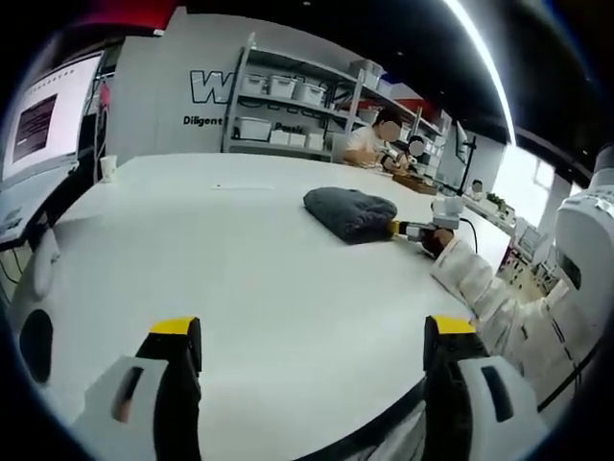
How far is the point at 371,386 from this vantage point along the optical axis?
153 millimetres

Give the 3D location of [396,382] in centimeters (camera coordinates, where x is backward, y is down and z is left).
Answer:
(-15.7, 16.2, -9.1)

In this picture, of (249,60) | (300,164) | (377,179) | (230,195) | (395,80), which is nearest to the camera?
(230,195)

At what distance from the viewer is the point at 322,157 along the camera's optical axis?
10.161 feet

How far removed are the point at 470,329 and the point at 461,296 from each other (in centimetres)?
32.1

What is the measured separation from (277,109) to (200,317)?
302.3cm

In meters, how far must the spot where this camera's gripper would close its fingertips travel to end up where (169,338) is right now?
0.09

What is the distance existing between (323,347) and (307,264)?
5.66 inches

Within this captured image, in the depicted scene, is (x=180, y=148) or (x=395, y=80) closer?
(x=180, y=148)

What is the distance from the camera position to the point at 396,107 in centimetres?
293.2

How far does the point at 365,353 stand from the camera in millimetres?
190

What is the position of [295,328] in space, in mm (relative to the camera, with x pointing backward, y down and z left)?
(-206, 109, 18)

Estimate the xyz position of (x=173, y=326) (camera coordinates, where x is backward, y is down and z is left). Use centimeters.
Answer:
(-8.0, 5.1, 7.3)

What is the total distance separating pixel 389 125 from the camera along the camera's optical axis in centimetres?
143.2

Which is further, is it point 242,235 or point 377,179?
point 377,179

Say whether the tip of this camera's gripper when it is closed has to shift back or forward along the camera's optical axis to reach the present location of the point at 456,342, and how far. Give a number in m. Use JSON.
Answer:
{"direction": "back", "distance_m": 0.058}

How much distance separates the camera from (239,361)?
154 mm

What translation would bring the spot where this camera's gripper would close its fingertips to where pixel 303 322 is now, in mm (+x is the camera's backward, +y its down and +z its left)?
(-93, 55, 6)

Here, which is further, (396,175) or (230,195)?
(396,175)

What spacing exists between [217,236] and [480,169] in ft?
22.90

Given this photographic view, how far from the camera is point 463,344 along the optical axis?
0.06m

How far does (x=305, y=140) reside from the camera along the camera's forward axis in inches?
106.80

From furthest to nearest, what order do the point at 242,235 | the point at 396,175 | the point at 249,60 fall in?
the point at 249,60
the point at 396,175
the point at 242,235

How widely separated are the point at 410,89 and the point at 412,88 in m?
0.06

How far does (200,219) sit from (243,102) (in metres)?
2.63

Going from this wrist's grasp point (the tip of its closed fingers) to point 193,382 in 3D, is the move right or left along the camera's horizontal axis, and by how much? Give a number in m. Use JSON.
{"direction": "left", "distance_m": 0.042}

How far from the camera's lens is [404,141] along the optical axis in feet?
10.90
